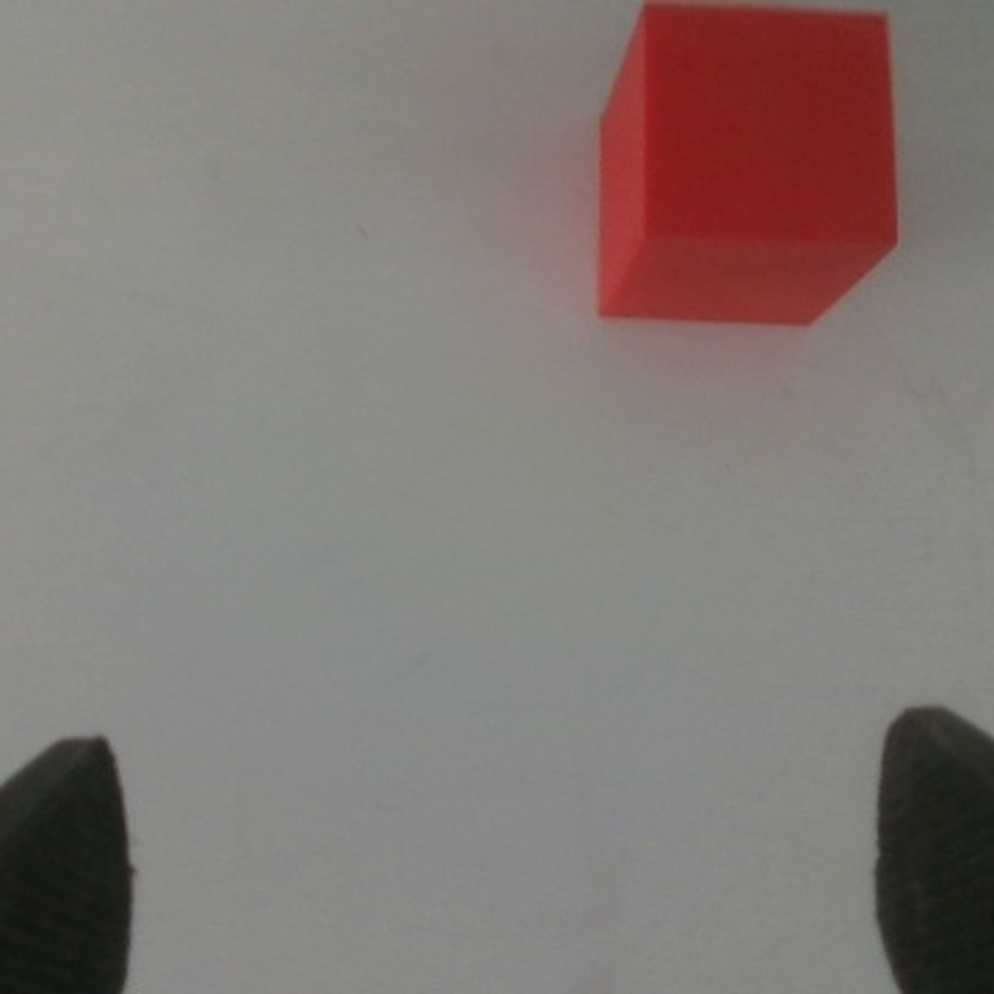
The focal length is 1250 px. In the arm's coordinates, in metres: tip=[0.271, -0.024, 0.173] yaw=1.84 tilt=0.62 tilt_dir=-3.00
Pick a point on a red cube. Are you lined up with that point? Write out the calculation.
Red cube: pixel (744, 161)
Going straight down, the gripper lands at: (449, 798)
Error right in the picture ≈ 0.056 m
Error up in the picture ≈ 0.115 m
Picture right, in the arm's axes = (cos(yaw), sin(yaw)) = (cos(1.84), sin(1.84)) = (-0.266, 0.964)
Picture up, in the arm's axes = (-sin(yaw), cos(yaw)) = (-0.964, -0.266)
Move = error right × picture right + error up × picture up = 0.056 × (-0.266, 0.964) + 0.115 × (-0.964, -0.266) = (-0.126, 0.023) m
Goal = tip + move = (0.271, -0.024) + (-0.126, 0.023) = (0.145, -0.001) m
Distance to move = √((-0.126)² + 0.023²) = 0.128 m
Lined up (within 0.02 m)? 0.128 ≥ 0.02, so no
